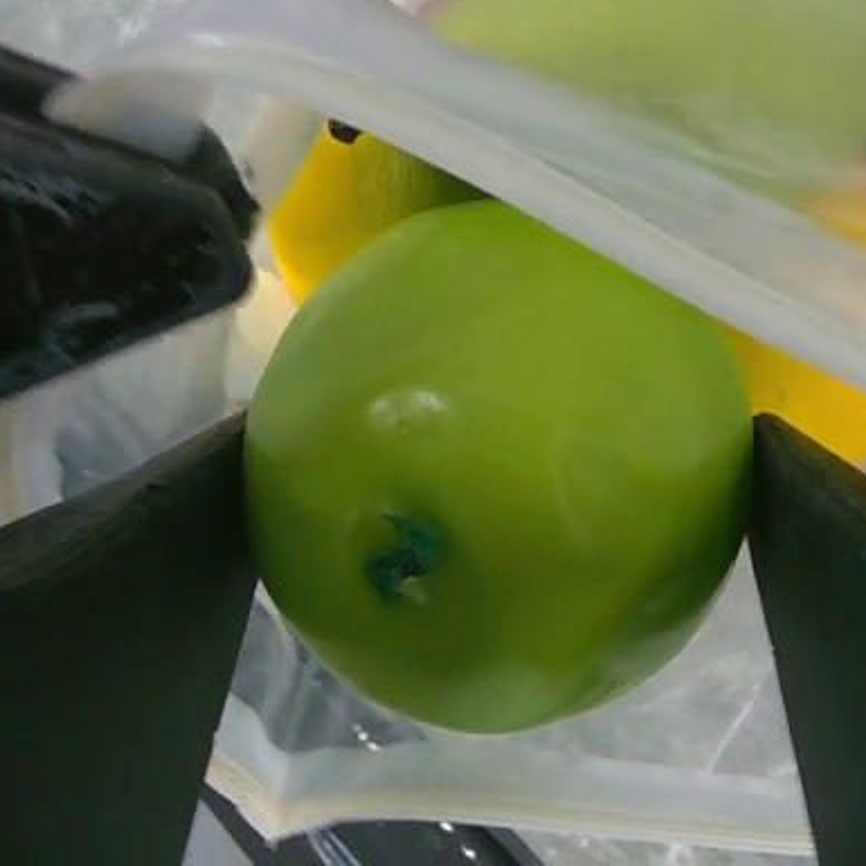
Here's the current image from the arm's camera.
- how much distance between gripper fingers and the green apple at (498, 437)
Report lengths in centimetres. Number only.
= 4.5
